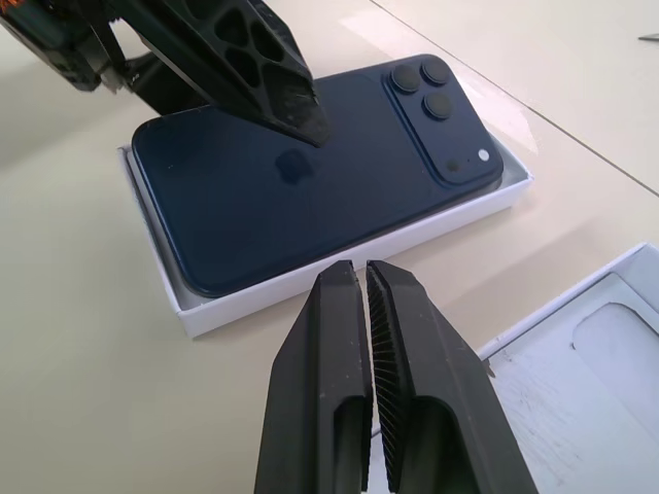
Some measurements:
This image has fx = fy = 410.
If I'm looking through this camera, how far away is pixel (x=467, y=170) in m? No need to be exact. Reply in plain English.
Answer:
Looks like 0.18 meters.
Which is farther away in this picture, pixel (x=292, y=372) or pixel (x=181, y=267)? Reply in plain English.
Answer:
That's pixel (x=181, y=267).
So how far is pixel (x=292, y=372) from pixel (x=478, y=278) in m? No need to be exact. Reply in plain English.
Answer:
It's about 0.15 meters.
